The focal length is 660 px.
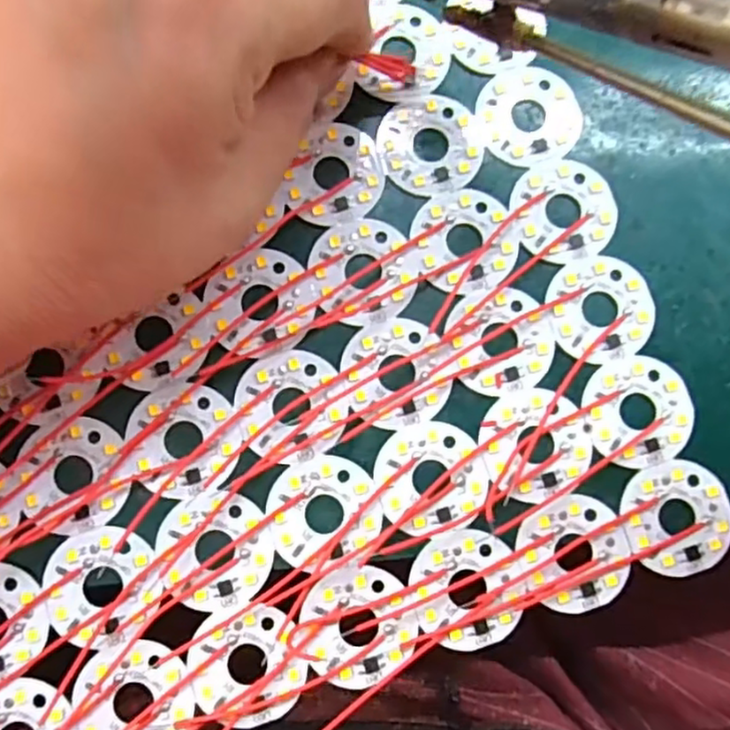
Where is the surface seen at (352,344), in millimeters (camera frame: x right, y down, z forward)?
(-4, -6, 188)

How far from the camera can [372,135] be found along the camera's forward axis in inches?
7.76

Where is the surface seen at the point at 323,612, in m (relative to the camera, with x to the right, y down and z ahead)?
(-0.011, 0.066, 0.178)

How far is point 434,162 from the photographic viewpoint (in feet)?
0.644

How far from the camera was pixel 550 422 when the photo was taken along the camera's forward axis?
18.6 cm

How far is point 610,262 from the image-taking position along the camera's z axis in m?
0.193

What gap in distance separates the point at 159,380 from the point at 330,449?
0.169 feet

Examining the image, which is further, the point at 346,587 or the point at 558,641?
the point at 558,641

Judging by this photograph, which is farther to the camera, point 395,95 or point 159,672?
point 395,95

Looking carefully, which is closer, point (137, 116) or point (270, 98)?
point (137, 116)

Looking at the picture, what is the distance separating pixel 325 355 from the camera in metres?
0.187

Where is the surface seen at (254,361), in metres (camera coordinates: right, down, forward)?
(-0.031, -0.001, 0.186)

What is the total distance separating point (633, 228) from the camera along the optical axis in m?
0.199

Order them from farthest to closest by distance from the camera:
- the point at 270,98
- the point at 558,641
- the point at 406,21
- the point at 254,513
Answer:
the point at 558,641
the point at 406,21
the point at 254,513
the point at 270,98

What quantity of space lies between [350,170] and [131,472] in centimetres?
10.6

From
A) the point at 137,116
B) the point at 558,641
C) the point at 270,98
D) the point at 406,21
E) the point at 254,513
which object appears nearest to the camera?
the point at 137,116

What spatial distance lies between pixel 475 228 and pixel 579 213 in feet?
0.104

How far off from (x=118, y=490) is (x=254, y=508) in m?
0.037

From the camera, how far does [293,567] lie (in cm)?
17.9

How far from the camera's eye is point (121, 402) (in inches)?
7.24

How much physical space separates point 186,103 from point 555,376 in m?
0.121

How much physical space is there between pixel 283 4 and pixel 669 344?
13.7 cm

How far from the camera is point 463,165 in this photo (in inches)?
7.73
